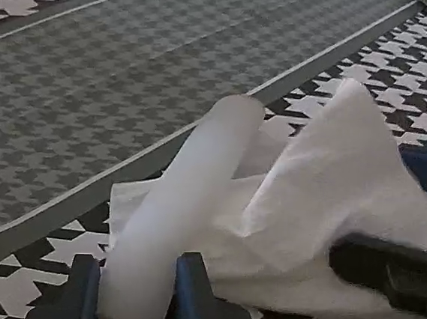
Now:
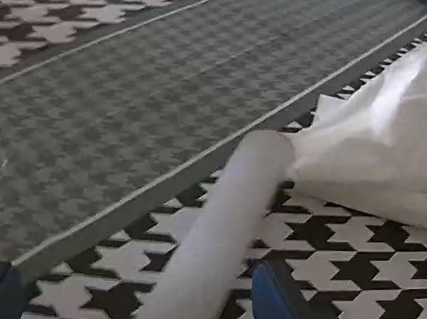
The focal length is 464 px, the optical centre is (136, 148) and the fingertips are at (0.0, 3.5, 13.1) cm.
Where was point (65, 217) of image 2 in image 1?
[15, 204]
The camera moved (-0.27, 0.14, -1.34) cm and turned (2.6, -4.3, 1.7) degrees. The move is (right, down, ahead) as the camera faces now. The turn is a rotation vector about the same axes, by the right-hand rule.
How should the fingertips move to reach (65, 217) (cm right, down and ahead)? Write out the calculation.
In image 1: (15, 204)
Lens distortion: too large to triangulate
Depth by eye ≈ 16.5 cm
Right of the camera = (x - centre x) · depth / focal length = (65 - 136) · 16.5 / 464 = -2.5 cm
Down from the camera = (y - centre y) · depth / focal length = (217 - 148) · 16.5 / 464 = 2.5 cm
From the fingertips = (right, down, depth) - fingertips = (-2.5, 2.5, 16.5) - (0.0, 3.5, 13.1) = (-2.5, -1.0, 3.4) cm
Between the fingers? no
